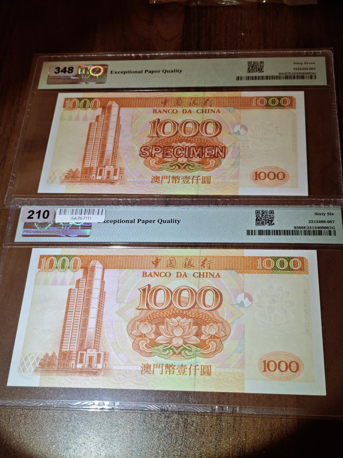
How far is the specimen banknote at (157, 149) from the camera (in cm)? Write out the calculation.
Edges: (48, 142), (305, 142)
Real size: about 16.2 cm
Size in the image = 305 - 48 = 257 px
Focal length: about 660 px
Distance from the camera = focal length * real size / size in the image = 660 * 16.2 / 257 = 41.6 cm
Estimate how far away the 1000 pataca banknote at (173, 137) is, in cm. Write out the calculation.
Edges: (47, 142), (305, 142)
Real size: about 16.3 cm
Size in the image = 305 - 47 = 258 px
Distance from the camera = focal length * real size / size in the image = 660 * 16.3 / 258 = 41.7 cm
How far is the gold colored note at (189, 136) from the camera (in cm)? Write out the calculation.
Edges: (47, 143), (306, 143)
Real size: about 16.3 cm
Size in the image = 306 - 47 = 259 px
Distance from the camera = focal length * real size / size in the image = 660 * 16.3 / 259 = 41.5 cm
